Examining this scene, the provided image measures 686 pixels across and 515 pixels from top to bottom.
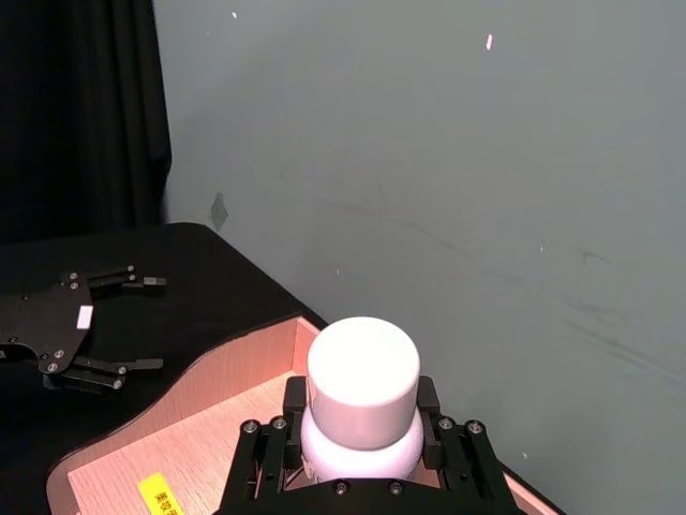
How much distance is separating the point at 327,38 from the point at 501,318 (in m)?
0.367

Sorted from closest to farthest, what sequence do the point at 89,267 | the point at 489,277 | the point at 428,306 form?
the point at 489,277 → the point at 428,306 → the point at 89,267

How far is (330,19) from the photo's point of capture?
48.0 centimetres

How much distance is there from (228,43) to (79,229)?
53.7 cm

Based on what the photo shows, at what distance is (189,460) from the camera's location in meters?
0.274

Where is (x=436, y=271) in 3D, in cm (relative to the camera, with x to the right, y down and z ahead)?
(10.0, 1.5, 44.0)

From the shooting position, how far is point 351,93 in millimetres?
481

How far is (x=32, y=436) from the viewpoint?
1.213 ft

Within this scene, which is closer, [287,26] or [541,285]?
[541,285]

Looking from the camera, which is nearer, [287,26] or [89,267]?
[287,26]

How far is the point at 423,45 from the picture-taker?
0.397 metres

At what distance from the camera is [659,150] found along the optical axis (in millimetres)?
278

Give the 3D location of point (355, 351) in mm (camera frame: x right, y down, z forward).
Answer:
(5, 28, 127)

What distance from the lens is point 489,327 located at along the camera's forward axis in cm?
40.5

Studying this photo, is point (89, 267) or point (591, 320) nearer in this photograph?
point (591, 320)

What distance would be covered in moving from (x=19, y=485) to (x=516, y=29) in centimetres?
53.1

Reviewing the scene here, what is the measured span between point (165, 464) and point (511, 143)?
1.160 feet

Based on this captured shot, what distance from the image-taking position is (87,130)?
2.721 ft

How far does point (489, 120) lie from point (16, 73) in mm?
818

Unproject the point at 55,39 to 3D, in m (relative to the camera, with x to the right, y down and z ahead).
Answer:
(-0.521, -0.399, 0.764)

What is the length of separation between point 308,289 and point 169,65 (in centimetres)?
55.4

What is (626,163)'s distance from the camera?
0.964 feet

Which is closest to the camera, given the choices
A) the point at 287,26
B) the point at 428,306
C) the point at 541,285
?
the point at 541,285
